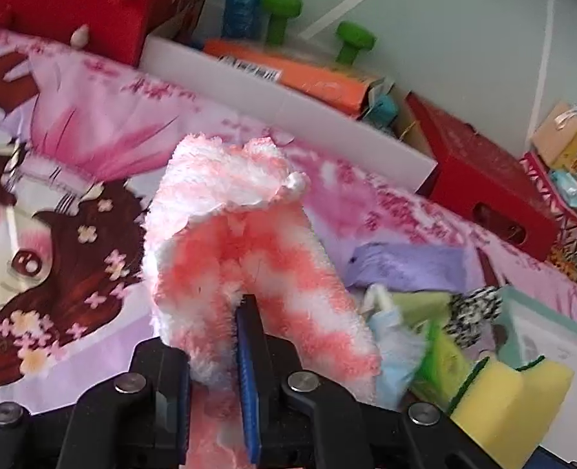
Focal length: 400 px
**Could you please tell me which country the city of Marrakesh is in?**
Marrakesh is in Morocco.

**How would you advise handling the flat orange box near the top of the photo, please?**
Please grip it gently by its sides and lift it slowly, so that it isn't crushed and nothing near it is knocked over.

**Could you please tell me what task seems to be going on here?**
A gripper seems to be picking up or moving a fluffy pink-and-white cloth.

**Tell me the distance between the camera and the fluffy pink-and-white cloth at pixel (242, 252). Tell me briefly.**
Looks like 10.8 cm.

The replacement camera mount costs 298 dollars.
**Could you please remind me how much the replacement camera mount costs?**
298 dollars.

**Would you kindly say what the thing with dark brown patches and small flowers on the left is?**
It looks like a patterned covering spread over the work surface, with pink and dark brown floral designs.

